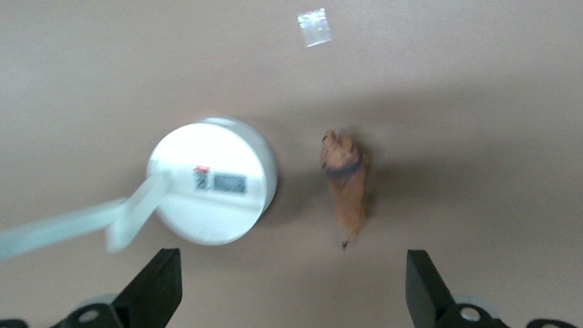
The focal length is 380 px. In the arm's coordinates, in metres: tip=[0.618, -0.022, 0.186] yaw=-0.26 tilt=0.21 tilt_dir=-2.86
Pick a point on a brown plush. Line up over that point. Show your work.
Brown plush: pixel (343, 161)
Spot straight below the gripper: (336, 164)
Gap right in the picture ~ 0.006 m
Gap up in the picture ~ 0.003 m
Picture right, in the arm's axes = (cos(yaw), sin(yaw)) = (cos(-0.26), sin(-0.26)) = (0.966, -0.257)
Picture up, in the arm's axes = (-sin(yaw), cos(yaw)) = (0.257, 0.966)
Move = gap right * picture right + gap up * picture up = 0.006 * (0.966, -0.257) + 0.003 * (0.257, 0.966) = (0.007, 0.001) m
Target = tip + move = (0.618, -0.022) + (0.007, 0.001) = (0.625, -0.021) m
Distance to move = sqrt(0.007**2 + 0.001**2) = 0.007 m
Lined up already (within 0.02 m)? 0.007 < 0.02, so yes
